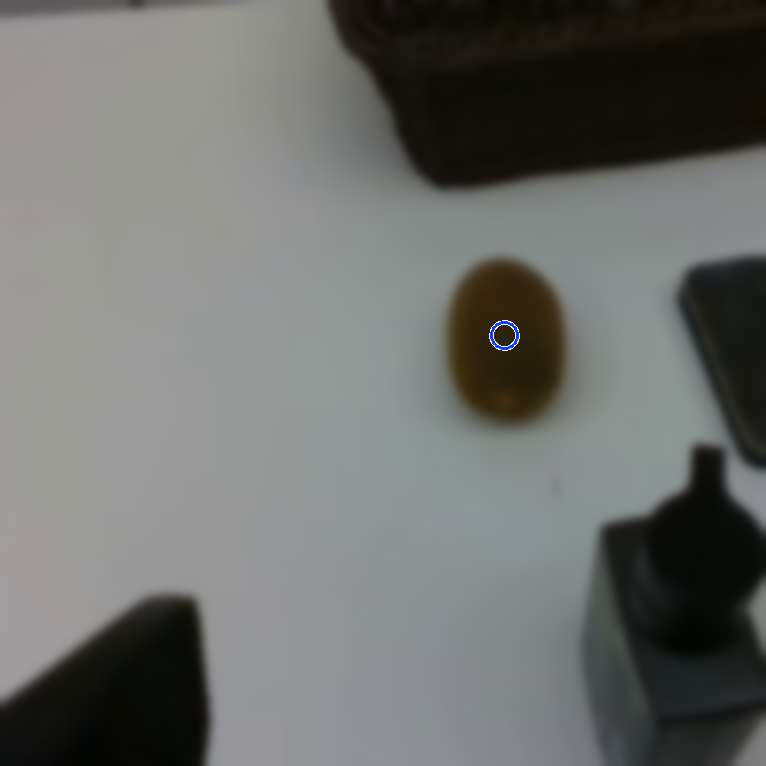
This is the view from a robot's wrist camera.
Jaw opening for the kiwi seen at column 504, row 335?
about 0.05 m

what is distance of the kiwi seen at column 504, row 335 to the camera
about 0.43 m

